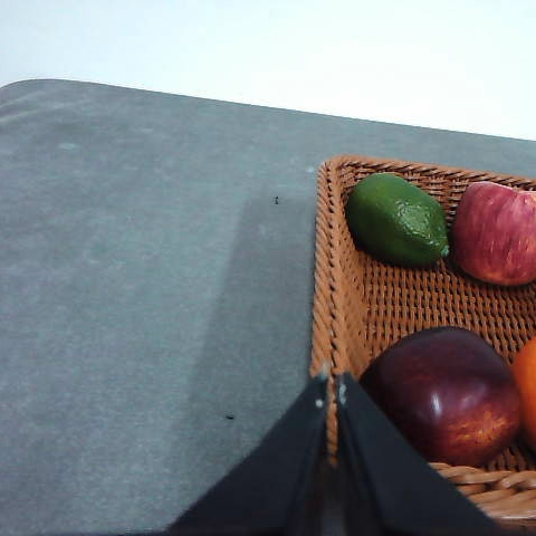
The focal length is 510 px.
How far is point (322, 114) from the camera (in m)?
0.715
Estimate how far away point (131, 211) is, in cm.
41.3
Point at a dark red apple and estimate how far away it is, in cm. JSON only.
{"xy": [444, 395], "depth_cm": 19.7}
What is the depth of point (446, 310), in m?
0.341
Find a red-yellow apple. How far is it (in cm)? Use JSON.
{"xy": [505, 232], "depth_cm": 33.3}
